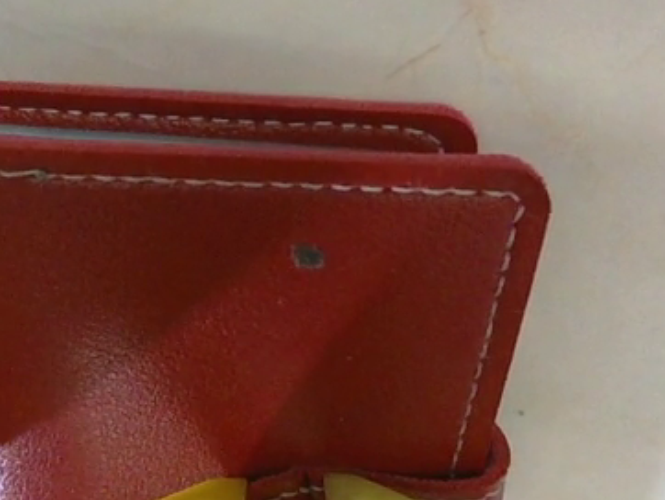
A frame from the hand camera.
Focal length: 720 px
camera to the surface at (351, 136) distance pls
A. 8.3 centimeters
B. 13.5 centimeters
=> A
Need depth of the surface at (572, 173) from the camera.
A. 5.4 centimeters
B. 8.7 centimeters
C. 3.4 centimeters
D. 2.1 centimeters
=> B
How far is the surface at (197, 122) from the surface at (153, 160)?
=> 1.4 centimeters
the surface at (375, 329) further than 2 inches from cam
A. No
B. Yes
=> B
